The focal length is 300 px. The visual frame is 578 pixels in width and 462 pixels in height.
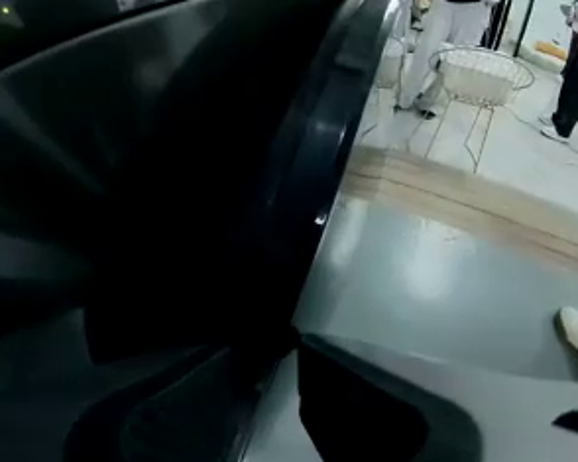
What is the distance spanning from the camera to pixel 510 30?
84.13 inches

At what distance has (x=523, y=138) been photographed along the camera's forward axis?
6.309 ft

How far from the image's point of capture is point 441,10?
1.299 m

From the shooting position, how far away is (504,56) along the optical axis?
1165 mm

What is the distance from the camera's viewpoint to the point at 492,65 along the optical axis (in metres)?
1.146

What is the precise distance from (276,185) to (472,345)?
32.04 inches

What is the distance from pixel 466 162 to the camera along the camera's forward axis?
1655 millimetres

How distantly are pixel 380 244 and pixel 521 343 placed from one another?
0.483m

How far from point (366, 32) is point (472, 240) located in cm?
103.2

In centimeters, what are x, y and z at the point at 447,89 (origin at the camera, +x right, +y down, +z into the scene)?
(82.3, -70.4, 133.0)

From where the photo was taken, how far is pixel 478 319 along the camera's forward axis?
734 mm

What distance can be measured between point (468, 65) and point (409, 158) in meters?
0.547

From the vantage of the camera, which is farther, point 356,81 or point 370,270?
point 370,270

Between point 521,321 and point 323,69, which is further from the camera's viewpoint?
point 521,321

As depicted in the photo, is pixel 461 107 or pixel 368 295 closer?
pixel 368 295

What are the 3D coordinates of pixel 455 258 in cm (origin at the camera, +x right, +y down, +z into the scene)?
(51.9, 9.3, 87.8)

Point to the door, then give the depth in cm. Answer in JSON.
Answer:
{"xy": [317, 128], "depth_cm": 9.2}

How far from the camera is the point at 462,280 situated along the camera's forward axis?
0.822 meters
